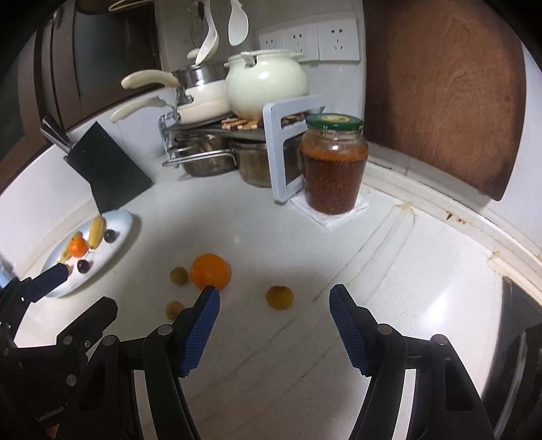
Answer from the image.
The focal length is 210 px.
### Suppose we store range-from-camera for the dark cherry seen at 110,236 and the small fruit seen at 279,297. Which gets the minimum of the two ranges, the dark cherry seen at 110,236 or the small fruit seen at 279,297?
the small fruit

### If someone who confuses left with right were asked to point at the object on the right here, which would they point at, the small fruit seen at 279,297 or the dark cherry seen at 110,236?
the dark cherry

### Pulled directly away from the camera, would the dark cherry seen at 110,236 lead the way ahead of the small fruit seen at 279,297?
yes

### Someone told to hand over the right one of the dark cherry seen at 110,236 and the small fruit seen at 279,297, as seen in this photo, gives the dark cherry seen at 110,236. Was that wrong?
yes

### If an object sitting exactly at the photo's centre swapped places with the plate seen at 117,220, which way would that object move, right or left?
left

